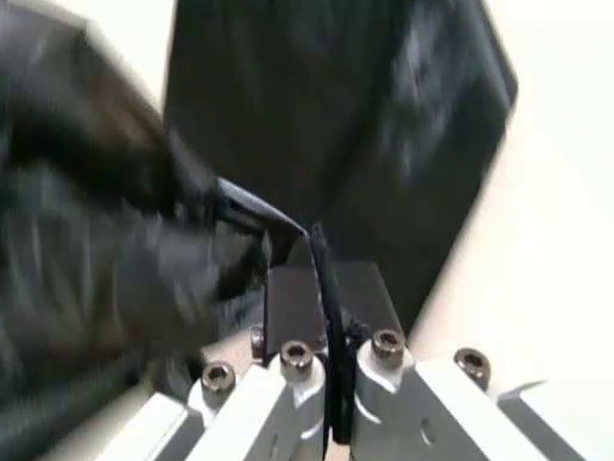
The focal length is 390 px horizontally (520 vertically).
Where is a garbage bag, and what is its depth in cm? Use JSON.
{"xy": [346, 90], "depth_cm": 31.9}
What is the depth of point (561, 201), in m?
0.280
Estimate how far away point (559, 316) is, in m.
0.300
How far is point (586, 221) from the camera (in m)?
0.275
